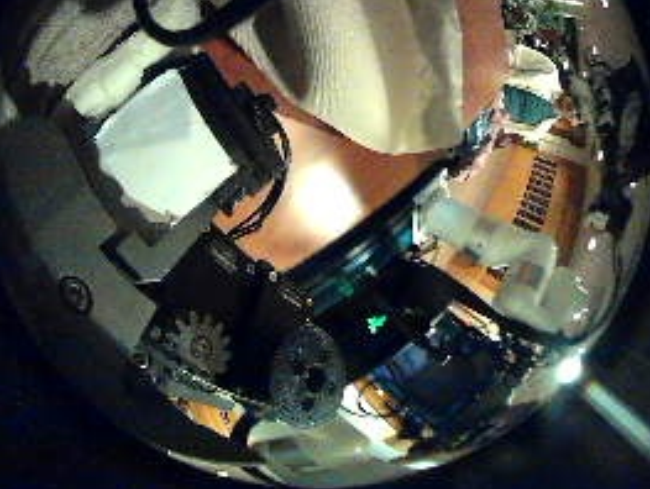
**Question:** How much is the distance from the spot at pixel x=327, y=314 to the spot at pixel x=312, y=201, in centimeters? No need to be exact.
**Answer:** 37

**Question:** In this picture, how far from the camera is the spot at pixel x=268, y=253, in centimeters? No need to be exact.
**Answer:** 19

**Question:** In this picture, how far from the camera is the spot at pixel x=327, y=314, in centimeters? No need to be exact.
**Answer:** 47

**Question:** From where this photo was taken, how far away is the spot at pixel x=285, y=193, in centimeters? No need to be exact.
**Answer:** 15

**Question:** Between the spot at pixel x=292, y=142 and the spot at pixel x=448, y=208, which is nearer the lens?
**Answer:** spot at pixel x=292, y=142

